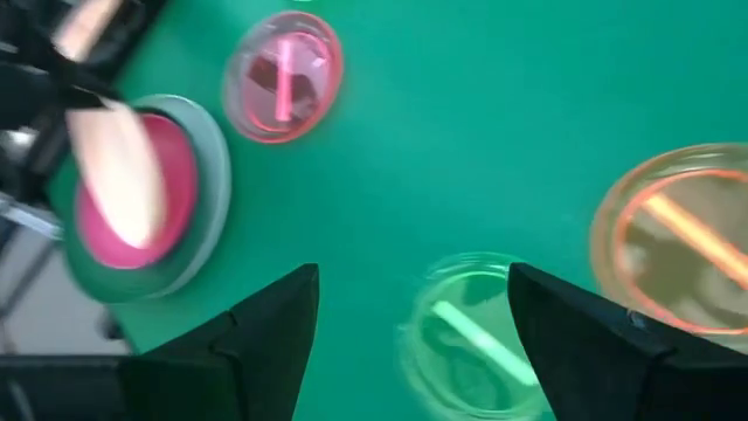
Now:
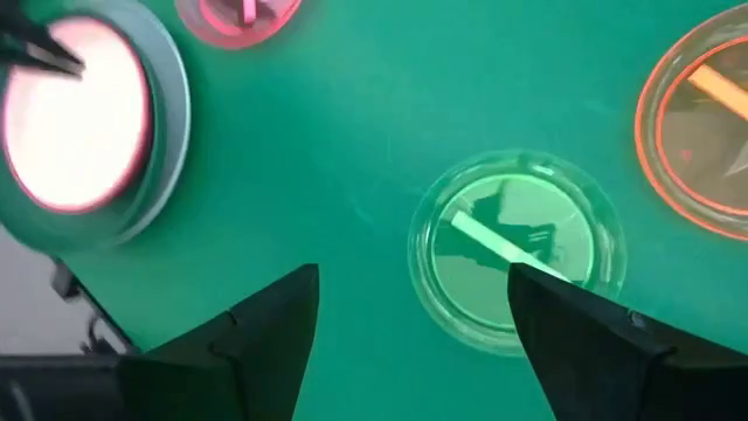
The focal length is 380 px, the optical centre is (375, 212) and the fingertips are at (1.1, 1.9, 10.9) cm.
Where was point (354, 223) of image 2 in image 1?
[355, 300]
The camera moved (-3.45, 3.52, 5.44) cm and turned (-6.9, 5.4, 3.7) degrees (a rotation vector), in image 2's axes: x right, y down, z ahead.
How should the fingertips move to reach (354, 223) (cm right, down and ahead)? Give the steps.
Match in image 1: (355, 300)
Lens distortion: small
With the camera's turn undone = (355, 300) rotated by (6.9, -5.4, -3.7) degrees = (324, 256)
Disparity in y = 256 - 223 = 33 px
Pixels from centre = 256 - 212 = 44 px
Depth = (focal length × move down - pixels from centre × move ahead) / disparity = (380 × 3.52 - 44 × 5.44) / 33 = (1337.6 - 239.36) / 33 = 1098.24 / 33 = 33.3 cm
Right of the camera = (x - centre x) × depth / focal length = (354 - 375) × 33.3 / 380 = -1.8 cm
Down from the camera = (y - centre y) × depth / focal length = (223 - 212) × 33.3 / 380 = 1.0 cm
From the fingertips = (right, down, depth) - fingertips = (-1.8, 1.0, 33.3) - (1.1, 1.9, 10.9) = (-2.9, -0.9, 22.4) cm
Would the fingertips close on that exact spot? no
